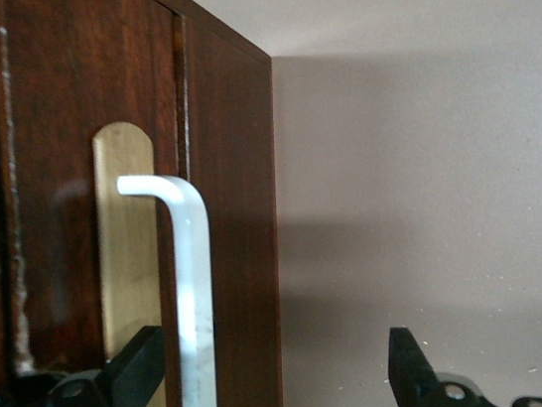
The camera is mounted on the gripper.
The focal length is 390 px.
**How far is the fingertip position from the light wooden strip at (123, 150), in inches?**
4.0

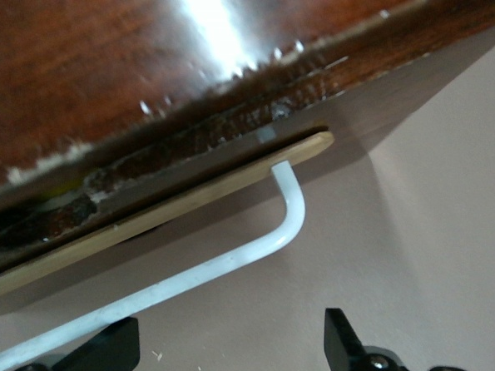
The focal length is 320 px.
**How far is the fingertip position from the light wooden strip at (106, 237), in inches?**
3.1

